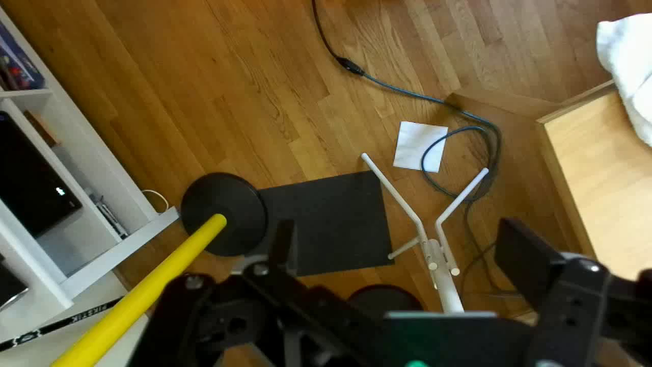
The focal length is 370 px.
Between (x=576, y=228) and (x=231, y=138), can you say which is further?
(x=231, y=138)

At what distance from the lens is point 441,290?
83.3cm

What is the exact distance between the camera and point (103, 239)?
1.248m

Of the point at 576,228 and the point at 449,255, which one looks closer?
the point at 576,228

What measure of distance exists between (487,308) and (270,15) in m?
1.423

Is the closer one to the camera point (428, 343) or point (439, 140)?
point (428, 343)

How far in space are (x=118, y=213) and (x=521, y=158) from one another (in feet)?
4.932

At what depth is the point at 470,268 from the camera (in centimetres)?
151.3

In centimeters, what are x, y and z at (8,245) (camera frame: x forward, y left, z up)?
(89.6, 76.6, -14.2)

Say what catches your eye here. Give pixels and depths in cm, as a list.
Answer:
- towel (632,76): 51.4 cm

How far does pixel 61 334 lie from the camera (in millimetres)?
1182

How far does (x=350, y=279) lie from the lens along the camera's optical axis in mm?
1580

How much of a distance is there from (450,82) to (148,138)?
116.1 cm

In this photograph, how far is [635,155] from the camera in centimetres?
55.6

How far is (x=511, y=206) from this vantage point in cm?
140.8

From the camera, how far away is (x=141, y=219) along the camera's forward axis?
1.408 meters

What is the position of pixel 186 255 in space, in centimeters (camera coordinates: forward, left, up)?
(119.7, 45.6, -22.1)

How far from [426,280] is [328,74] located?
0.910 meters
